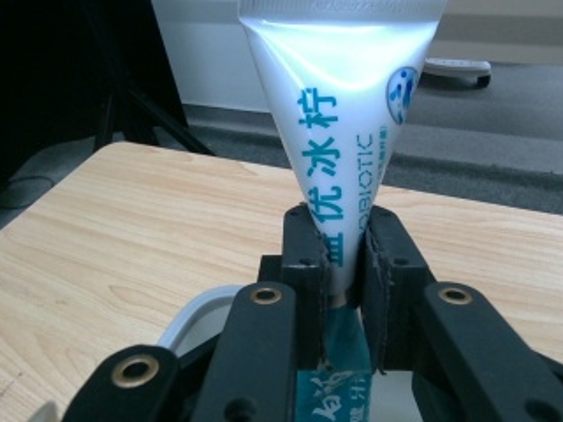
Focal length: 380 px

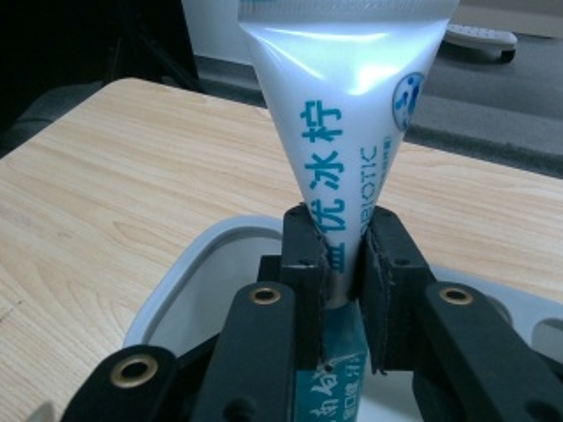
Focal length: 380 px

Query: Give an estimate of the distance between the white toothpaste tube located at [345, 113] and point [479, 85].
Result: approximately 162.6 cm
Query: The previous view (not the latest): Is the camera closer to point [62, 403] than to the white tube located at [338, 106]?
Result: no
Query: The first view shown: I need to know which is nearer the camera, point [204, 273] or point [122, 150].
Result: point [204, 273]
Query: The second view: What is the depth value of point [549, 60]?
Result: approximately 151.4 cm
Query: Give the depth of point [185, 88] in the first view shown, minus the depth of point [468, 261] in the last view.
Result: 133.8 cm
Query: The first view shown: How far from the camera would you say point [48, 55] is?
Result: approximately 123.5 cm
